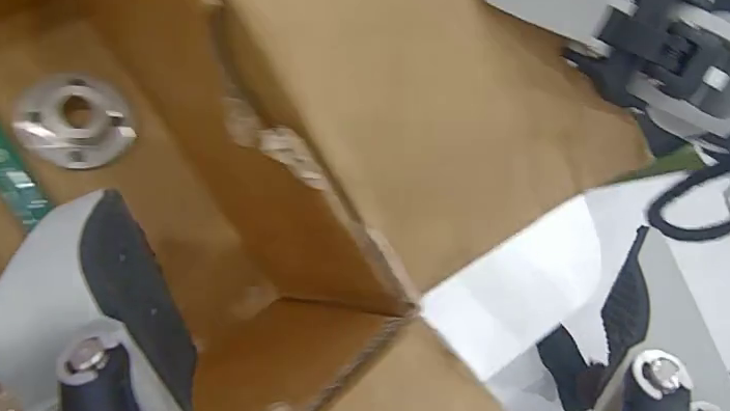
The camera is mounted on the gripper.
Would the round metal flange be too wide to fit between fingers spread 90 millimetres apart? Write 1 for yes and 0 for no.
0
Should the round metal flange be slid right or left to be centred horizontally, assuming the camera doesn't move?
Right
